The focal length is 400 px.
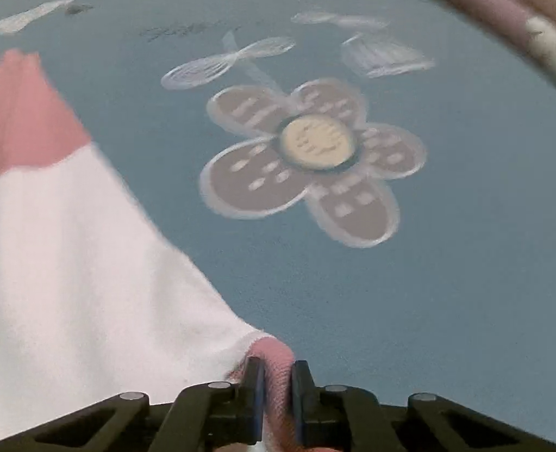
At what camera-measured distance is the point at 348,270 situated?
0.216 m

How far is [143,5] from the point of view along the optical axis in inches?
17.08

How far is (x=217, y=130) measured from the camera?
279mm

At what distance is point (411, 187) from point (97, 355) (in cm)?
21.8

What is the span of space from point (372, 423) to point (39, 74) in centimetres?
36.4

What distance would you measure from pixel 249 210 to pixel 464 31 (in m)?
0.518

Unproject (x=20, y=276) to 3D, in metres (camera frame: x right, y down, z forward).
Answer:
(-0.133, 0.022, 0.177)

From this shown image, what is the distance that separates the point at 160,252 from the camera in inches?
7.84

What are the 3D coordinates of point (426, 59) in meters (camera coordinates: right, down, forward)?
(0.168, -0.194, 0.415)

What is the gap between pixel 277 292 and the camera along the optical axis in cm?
20.2

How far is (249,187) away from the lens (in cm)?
24.7

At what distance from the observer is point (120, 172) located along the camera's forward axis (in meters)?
0.243

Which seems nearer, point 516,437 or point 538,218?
point 516,437

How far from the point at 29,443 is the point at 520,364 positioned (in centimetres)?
23.1

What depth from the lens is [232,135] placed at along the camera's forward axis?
277 millimetres

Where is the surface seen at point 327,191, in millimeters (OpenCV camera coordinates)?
(31, -22, 253)

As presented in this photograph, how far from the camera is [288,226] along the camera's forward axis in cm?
23.1

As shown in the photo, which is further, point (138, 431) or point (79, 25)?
point (79, 25)

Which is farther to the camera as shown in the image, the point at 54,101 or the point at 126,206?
the point at 54,101

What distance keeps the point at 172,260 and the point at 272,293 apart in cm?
5.3

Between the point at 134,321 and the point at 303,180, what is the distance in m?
0.138

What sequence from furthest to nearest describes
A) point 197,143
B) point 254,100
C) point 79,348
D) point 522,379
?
point 254,100, point 197,143, point 522,379, point 79,348

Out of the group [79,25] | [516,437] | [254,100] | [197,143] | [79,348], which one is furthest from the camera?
[79,25]
